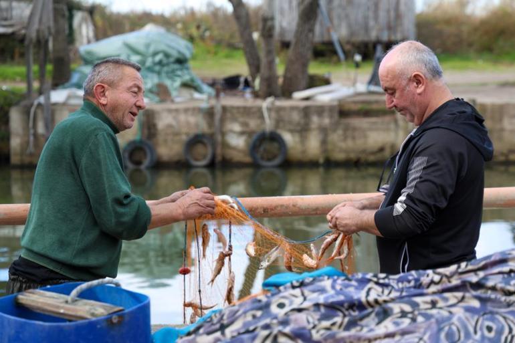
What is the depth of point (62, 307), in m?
2.76
